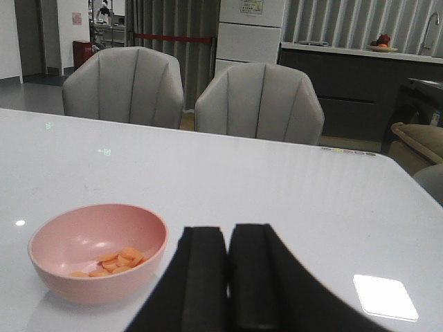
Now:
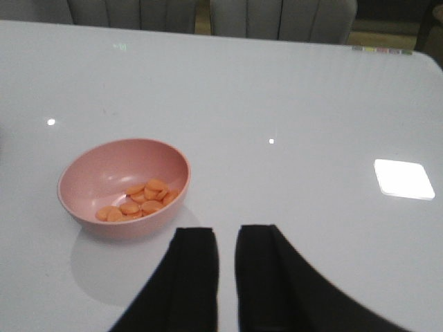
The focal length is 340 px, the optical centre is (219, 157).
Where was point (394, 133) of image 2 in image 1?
[366, 218]
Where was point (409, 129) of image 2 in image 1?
[379, 216]
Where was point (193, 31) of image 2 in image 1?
[178, 128]
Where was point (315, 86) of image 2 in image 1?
[290, 176]
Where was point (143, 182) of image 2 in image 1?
[117, 250]
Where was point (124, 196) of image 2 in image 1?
[95, 263]
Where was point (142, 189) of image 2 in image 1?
[116, 257]
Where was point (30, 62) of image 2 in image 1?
[18, 142]
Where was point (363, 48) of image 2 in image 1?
[332, 149]
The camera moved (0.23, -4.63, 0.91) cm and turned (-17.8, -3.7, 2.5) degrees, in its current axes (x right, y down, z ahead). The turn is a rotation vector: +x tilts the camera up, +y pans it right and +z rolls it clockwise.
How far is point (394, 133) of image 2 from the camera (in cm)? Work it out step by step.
Match in image 1: (366, 218)
Lens distortion: small
Corrected for the turn = (366, 218) rotated by (17.8, 3.7, -2.5) degrees = (393, 105)
Disparity in y = 105 - 133 = -28 px
Pixels from centre = 105 - 157 = -52 px
Depth = (focal length × move down - pixels from centre × move ahead) / disparity = (340 × (-4.63) - (-52) × 0.91) / (-28) = (-1574.2 - (-47.32)) / (-28) = -1526.88 / (-28) = 54.5 cm
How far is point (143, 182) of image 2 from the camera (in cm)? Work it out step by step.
Match in image 1: (117, 250)
Lens distortion: small
Corrected for the turn = (117, 250) rotated by (17.8, 3.7, -2.5) degrees = (146, 145)
Disparity in y = 145 - 182 = -37 px
Pixels from centre = 145 - 157 = -12 px
Depth = (focal length × move down - pixels from centre × move ahead) / disparity = (340 × (-4.63) - (-12) × 0.91) / (-37) = (-1574.2 - (-10.92)) / (-37) = -1563.28 / (-37) = 42.3 cm
